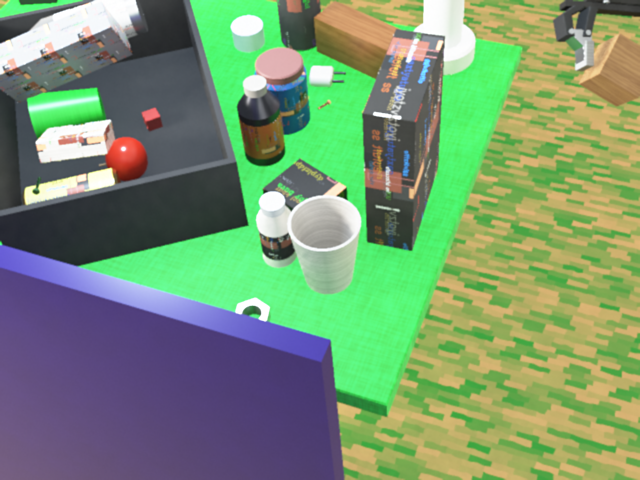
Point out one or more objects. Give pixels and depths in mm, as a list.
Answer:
- cup [325,232]: 1126 mm
- block [615,71]: 772 mm

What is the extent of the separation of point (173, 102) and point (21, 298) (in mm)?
665

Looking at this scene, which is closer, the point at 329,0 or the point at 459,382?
the point at 459,382

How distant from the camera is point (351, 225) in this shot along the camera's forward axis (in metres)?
1.094

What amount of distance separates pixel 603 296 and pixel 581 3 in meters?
1.251

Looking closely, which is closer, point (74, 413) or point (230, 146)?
point (74, 413)

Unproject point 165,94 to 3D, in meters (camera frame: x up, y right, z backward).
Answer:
(0.219, -0.233, -1.375)

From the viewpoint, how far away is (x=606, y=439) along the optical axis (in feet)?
5.658

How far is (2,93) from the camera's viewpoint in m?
1.301

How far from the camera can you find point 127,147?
1.222 m

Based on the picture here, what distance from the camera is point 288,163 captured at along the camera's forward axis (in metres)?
1.270

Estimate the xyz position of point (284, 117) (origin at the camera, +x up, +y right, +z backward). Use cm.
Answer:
(17.1, -5.0, -127.2)

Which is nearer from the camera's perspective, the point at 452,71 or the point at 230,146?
the point at 230,146

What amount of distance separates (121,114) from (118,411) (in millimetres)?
614

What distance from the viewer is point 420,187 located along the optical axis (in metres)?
1.116

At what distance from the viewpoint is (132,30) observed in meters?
1.286

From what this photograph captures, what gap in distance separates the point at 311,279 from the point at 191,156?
0.987 feet

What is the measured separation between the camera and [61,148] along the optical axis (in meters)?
1.176
